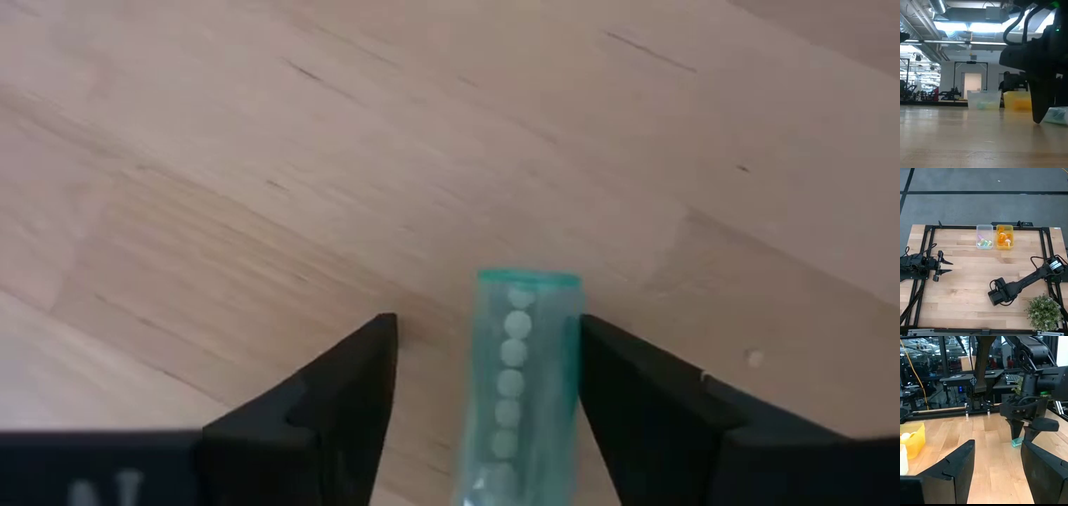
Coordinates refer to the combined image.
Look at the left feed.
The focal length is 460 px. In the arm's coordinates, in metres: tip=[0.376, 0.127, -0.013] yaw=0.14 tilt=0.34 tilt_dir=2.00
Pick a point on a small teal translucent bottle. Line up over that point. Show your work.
Small teal translucent bottle: pixel (523, 380)
Where the gripper would land: (497, 331)
Offset right in the picture ≈ 0.006 m
Offset up in the picture ≈ -0.009 m
Picture right, in the arm's axes = (cos(yaw), sin(yaw)) = (cos(0.14), sin(0.14)) = (0.990, 0.140)
Picture up, in the arm's axes = (-sin(yaw), cos(yaw)) = (-0.140, 0.990)
Move = offset right × picture right + offset up × picture up = 0.006 × (0.990, 0.140) + (-0.009) × (-0.140, 0.990) = (0.007, -0.008) m
New position = tip + move = (0.376, 0.127) + (0.007, -0.008) = (0.383, 0.119) m
Distance to move = √(0.007² + (-0.008)²) = 0.011 m
Lined up before the move (within 0.02 m)? 0.011 < 0.02, so yes
